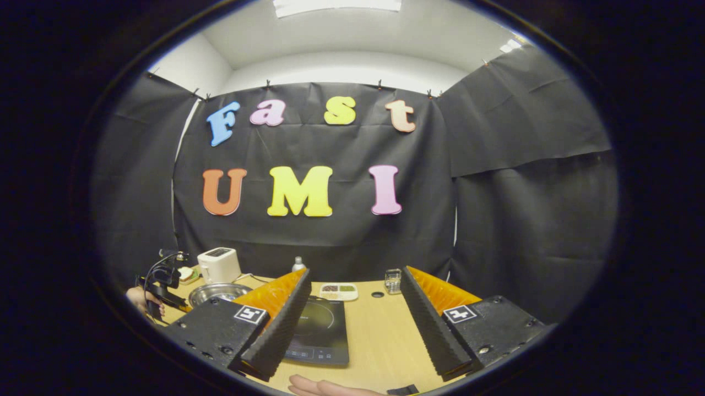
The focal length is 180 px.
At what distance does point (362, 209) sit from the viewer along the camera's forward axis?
936mm

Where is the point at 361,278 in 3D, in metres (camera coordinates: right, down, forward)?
(0.041, 0.478, 0.890)

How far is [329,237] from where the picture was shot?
2.968 ft

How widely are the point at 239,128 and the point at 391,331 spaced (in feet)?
4.653

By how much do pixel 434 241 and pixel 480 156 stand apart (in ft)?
1.980

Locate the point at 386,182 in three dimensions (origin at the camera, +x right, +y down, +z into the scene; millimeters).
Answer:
(180, -119, 953)

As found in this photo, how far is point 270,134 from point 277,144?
0.325 feet

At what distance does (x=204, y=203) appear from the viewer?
0.799m

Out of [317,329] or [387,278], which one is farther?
[387,278]

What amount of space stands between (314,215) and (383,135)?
0.676m

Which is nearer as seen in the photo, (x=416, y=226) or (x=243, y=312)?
(x=243, y=312)

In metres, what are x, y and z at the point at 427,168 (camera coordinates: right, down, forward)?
(0.441, -0.233, 0.987)

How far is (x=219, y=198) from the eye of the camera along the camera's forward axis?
828 millimetres

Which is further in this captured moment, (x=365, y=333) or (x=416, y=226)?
(x=416, y=226)

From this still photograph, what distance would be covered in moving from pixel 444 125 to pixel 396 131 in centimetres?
38.6

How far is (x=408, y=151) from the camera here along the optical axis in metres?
0.980

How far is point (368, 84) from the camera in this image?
1.080 metres

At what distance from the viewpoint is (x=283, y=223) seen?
2.935 ft

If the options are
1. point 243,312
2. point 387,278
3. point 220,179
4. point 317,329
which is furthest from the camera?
point 220,179

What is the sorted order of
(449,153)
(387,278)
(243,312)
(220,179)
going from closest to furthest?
1. (243,312)
2. (387,278)
3. (220,179)
4. (449,153)

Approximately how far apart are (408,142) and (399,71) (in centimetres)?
108.5

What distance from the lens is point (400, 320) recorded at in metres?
0.433

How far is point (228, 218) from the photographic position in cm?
83.1
